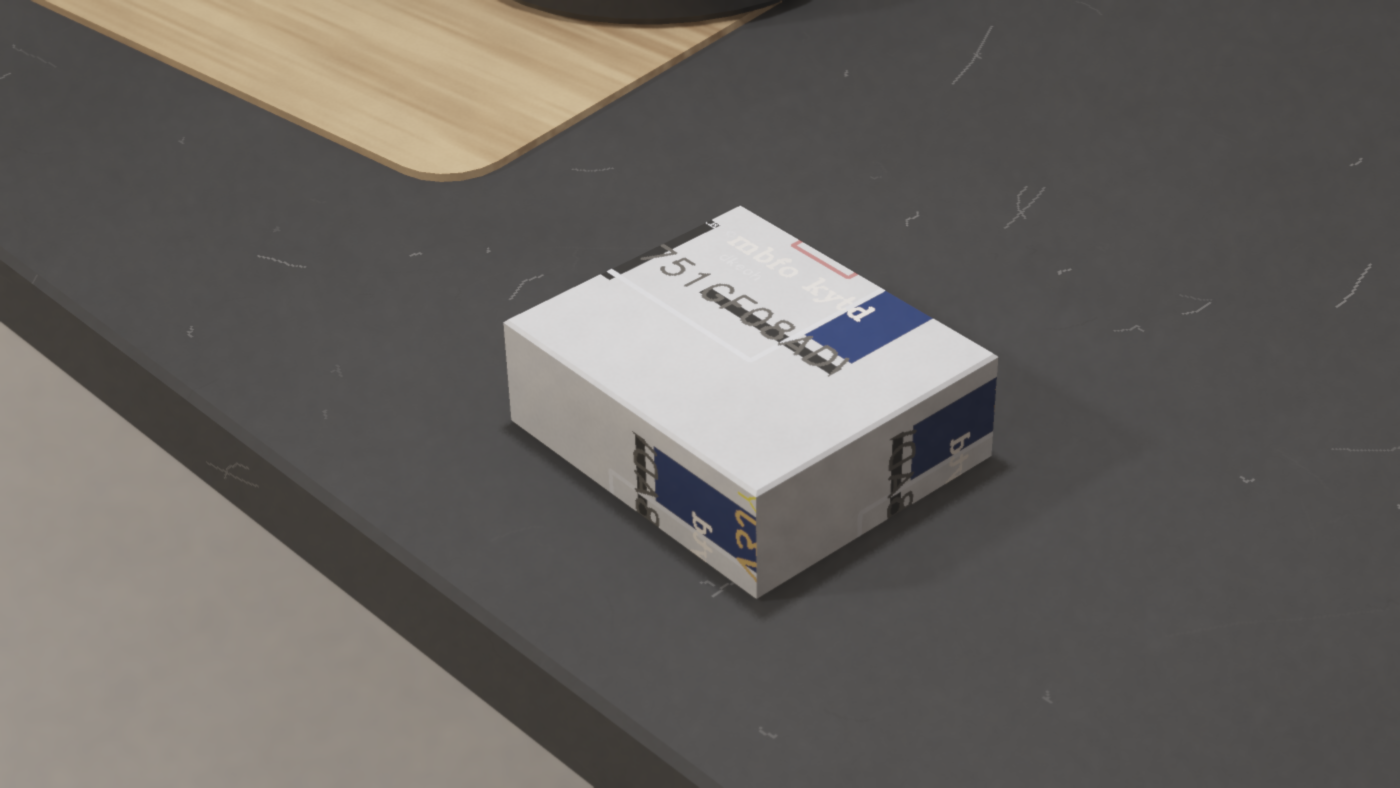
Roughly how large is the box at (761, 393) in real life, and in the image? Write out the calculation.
True span ≈ 8.8 cm
Opposite edges: (599, 275), (912, 503)
Span in the image = √((912 − 599)² + (503 − 275)²) = 387 px
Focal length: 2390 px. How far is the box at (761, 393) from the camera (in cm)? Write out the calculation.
Depth = focal length × true span / span in the image = 2390 × 8.8 / 387 = 54.3 cm
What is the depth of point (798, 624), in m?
0.488
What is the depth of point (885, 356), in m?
0.513
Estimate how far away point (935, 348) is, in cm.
51.5
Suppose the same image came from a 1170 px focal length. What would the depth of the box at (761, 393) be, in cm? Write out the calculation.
Depth = focal length × true span / span in the image = 1170 × 8.8 / 387 = 26.6 cm
